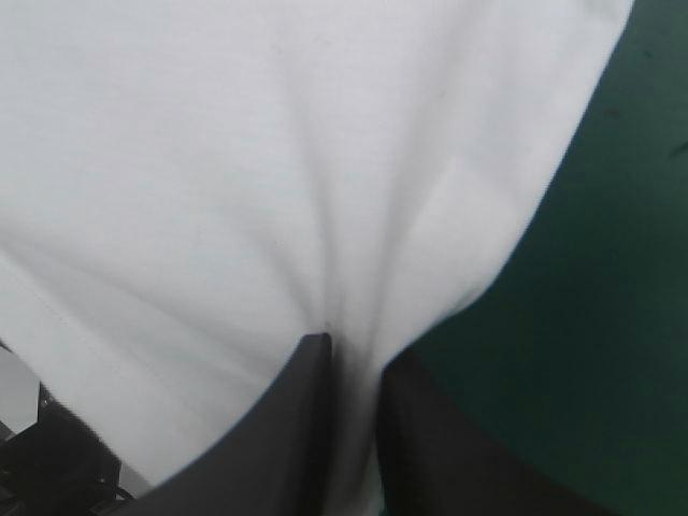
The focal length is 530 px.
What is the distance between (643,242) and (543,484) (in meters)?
0.10

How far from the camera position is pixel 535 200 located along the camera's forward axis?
148 millimetres

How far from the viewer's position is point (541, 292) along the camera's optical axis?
15.7 cm

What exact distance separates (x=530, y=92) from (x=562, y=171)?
2.3cm

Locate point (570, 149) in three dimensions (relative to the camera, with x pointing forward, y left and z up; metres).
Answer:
(0.145, -0.061, 0.022)

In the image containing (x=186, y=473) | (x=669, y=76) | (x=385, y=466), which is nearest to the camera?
(x=186, y=473)

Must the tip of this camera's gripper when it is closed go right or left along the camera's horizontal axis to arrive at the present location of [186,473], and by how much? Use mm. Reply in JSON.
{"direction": "left", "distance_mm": 22}

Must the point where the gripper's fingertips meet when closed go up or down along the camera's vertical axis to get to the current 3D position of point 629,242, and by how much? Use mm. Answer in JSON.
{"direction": "up", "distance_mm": 29}

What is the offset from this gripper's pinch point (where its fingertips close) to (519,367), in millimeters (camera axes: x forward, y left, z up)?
(43, -53, -10)

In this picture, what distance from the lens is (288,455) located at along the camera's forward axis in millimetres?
73

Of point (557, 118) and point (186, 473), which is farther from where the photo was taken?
point (557, 118)

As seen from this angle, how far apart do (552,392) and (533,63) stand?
0.10m

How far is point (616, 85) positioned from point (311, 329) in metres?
0.10

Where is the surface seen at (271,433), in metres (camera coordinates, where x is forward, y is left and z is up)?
(0.079, 0.011, -0.030)

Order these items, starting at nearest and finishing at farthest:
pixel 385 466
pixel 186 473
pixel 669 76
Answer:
1. pixel 186 473
2. pixel 385 466
3. pixel 669 76

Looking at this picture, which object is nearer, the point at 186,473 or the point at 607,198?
the point at 186,473

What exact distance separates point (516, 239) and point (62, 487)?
0.25 metres

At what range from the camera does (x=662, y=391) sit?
0.15m

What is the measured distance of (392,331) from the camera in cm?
11.9

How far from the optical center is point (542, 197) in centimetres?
14.9

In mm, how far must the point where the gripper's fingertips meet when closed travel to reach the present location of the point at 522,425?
78

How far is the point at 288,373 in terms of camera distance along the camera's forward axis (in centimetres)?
9.8

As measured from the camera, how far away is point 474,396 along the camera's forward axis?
6.80 inches

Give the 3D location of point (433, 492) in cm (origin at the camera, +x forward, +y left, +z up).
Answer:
(6.3, -1.1, -3.1)

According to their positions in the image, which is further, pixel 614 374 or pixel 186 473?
pixel 614 374

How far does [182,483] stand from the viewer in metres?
0.07

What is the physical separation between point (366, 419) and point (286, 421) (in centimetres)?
3.6
